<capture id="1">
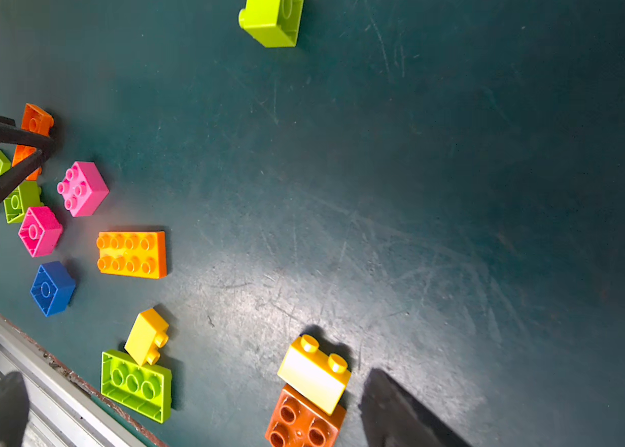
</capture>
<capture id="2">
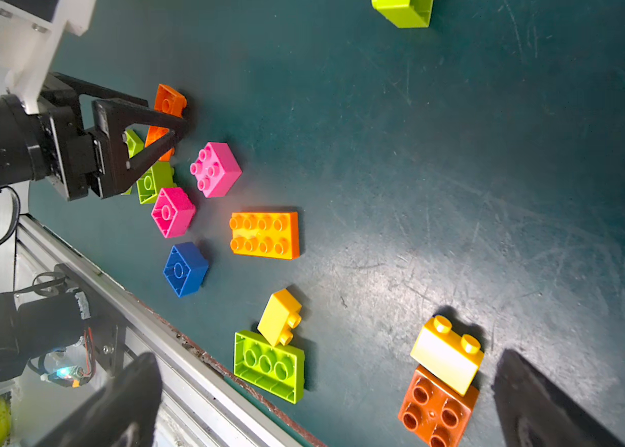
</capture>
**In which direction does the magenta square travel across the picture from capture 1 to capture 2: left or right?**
right

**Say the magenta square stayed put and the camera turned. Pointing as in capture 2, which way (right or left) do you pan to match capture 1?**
right

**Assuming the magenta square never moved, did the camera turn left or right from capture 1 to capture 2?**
left

